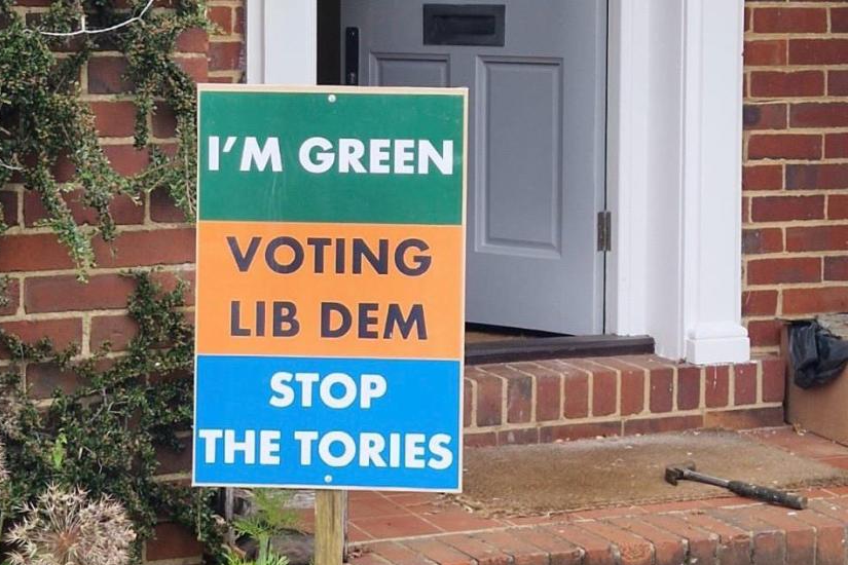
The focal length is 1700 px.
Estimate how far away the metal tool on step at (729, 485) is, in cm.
455.1
